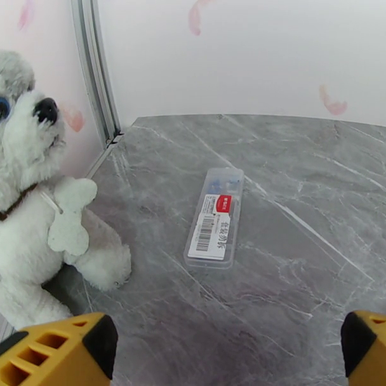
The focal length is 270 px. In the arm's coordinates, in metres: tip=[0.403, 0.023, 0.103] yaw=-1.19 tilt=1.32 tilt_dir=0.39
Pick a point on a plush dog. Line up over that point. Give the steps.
Plush dog: pixel (21, 209)
Where the gripper would land: (237, 374)
Offset right in the image ≈ -0.134 m
Offset up in the image ≈ 0.056 m
Image right, in the arm's axes = (cos(yaw), sin(yaw)) = (cos(-1.19), sin(-1.19)) = (0.372, -0.928)
Image up, in the arm's axes = (-sin(yaw), cos(yaw)) = (0.928, 0.372)
Move = offset right × image right + offset up × image up = -0.134 × (0.372, -0.928) + 0.056 × (0.928, 0.372) = (0.002, 0.145) m
Target = tip + move = (0.403, 0.023) + (0.002, 0.145) = (0.405, 0.168) m
Distance to move = √(0.002² + 0.145²) = 0.145 m
Lined up to begin with (within 0.02 m)? 0.145 ≥ 0.02, so no
